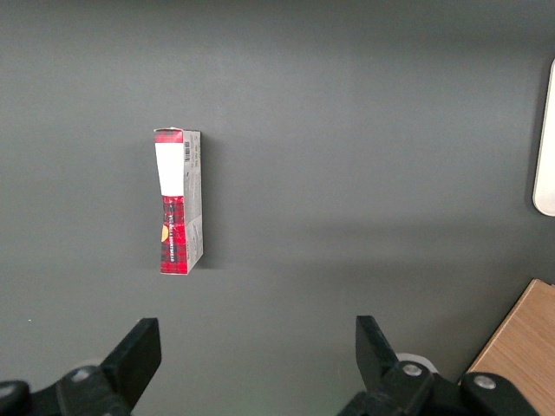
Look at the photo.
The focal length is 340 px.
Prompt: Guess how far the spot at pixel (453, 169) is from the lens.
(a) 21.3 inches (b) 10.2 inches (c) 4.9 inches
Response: (a)

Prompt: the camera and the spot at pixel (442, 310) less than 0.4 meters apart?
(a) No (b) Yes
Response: (a)

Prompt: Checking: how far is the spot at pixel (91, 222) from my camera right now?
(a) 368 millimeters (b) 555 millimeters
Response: (b)

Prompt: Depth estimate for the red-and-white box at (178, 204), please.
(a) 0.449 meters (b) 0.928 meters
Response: (a)

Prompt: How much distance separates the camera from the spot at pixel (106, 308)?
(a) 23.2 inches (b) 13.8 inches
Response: (a)

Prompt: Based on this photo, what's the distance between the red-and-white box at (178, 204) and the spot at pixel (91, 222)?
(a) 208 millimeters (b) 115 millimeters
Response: (a)

